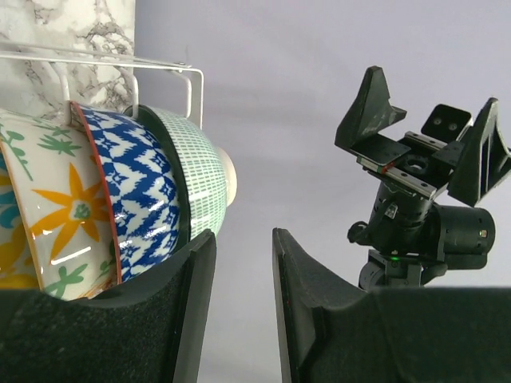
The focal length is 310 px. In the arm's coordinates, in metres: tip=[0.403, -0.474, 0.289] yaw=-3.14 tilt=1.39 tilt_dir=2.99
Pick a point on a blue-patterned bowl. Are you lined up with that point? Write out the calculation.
Blue-patterned bowl: at (139, 177)
Where the gripper would land, going straight down: (151, 219)
Error right in the picture ≈ 0.015 m, ignoring height (the point only appears left of the landing spot because of the viewpoint)
Error up in the picture ≈ 0.013 m
Picture right, in the arm's axes = (cos(yaw), sin(yaw)) = (cos(-3.14), sin(-3.14)) = (-1.000, -0.002)
Picture up, in the arm's axes = (-sin(yaw), cos(yaw)) = (0.002, -1.000)
Move = error right × picture right + error up × picture up = 0.015 × (-1.000, -0.002) + 0.013 × (0.002, -1.000) = (-0.015, -0.013) m
Goal = tip + move = (0.403, -0.474) + (-0.015, -0.013) = (0.388, -0.487) m
Length of the move = √((-0.015)² + (-0.013)²) = 0.01985 m
Lined up (within 0.02 m)? 0.01985 < 0.02, so yes
